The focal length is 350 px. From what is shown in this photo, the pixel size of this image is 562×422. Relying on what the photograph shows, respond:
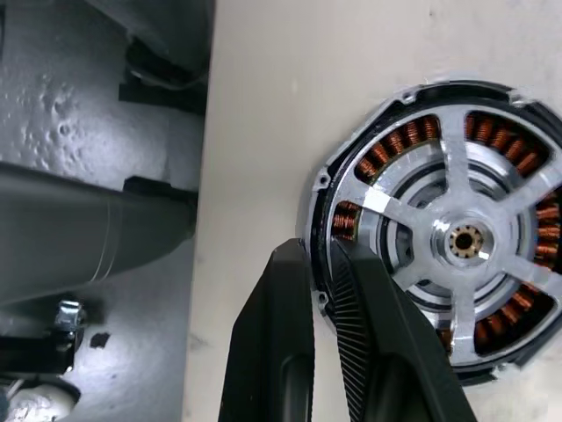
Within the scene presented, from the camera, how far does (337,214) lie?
0.367 feet

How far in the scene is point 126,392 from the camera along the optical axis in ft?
2.524

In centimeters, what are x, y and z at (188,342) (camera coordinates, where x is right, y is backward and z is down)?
(-3.4, -13.4, 5.0)

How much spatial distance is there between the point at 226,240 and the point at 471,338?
8.6cm

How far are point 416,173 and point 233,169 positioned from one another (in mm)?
61

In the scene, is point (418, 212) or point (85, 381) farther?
point (85, 381)

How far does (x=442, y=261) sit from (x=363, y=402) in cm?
5.5

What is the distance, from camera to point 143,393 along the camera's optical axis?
77.2cm

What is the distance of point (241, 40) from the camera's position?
11.7cm

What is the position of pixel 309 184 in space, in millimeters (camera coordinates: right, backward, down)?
(12, -125, -10)

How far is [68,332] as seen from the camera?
0.728 meters

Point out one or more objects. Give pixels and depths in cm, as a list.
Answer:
- housing [439,238]: 10.1 cm

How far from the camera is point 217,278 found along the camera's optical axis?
0.430 feet

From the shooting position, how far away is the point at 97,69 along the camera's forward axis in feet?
2.501

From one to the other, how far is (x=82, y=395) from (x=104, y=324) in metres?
0.170

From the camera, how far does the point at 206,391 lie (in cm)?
13.9

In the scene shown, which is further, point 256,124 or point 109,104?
point 109,104

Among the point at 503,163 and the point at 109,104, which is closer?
the point at 503,163
